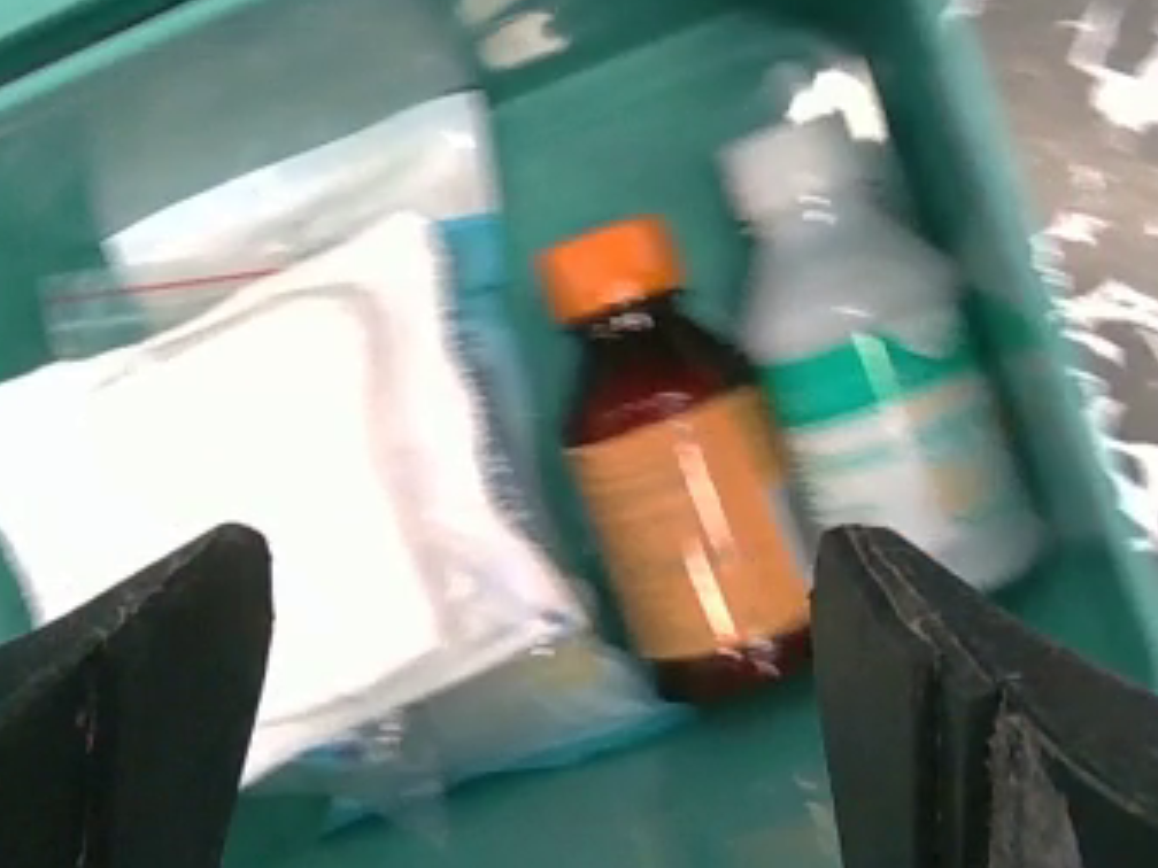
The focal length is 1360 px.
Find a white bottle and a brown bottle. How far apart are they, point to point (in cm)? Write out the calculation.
White bottle: pixel (887, 421), depth ≈ 26.3 cm
Brown bottle: pixel (673, 490), depth ≈ 27.1 cm
Offset across the image ≈ 4.3 cm
Depth offset = 27.1 - 26.3 = 0.8 cm
Distance = √(offset across the image² + depth offset²) = √(4.3² + 0.8²) = 4.4 cm
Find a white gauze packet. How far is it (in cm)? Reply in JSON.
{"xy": [249, 473], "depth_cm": 26.5}
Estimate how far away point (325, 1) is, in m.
0.208
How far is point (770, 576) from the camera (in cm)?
27.3
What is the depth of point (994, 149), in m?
0.182
